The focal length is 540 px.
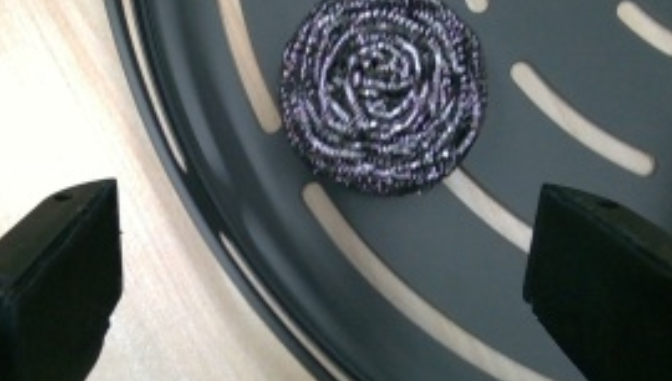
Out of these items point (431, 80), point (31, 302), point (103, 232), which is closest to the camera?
point (31, 302)

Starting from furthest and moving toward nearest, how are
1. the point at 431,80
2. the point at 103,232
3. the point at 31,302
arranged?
the point at 431,80, the point at 103,232, the point at 31,302

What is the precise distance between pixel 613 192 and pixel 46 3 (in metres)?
0.205

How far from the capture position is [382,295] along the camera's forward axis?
0.186 m

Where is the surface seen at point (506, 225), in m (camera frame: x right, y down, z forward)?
(0.056, 0.011, 0.190)

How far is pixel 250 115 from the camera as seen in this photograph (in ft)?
0.594

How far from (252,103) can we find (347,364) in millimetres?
93

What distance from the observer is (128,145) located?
17.9cm

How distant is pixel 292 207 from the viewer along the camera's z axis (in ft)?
0.600

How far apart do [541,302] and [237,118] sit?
115mm

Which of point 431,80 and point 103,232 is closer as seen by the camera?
point 103,232

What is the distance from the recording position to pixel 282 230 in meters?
0.182

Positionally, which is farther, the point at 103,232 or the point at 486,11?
the point at 486,11

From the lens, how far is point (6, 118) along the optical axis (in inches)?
6.91

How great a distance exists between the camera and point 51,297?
0.067 meters

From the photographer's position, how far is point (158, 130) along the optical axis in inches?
6.93

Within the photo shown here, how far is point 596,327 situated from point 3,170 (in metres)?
0.180

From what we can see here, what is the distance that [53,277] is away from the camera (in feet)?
0.222

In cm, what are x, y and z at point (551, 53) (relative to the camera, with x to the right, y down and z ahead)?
(7.2, -4.7, 19.1)

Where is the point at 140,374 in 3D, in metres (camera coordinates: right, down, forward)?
(-0.067, 0.063, 0.180)

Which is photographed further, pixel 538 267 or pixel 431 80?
pixel 431 80

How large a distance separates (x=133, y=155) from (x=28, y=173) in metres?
0.037

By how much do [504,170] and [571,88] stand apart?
0.036 meters
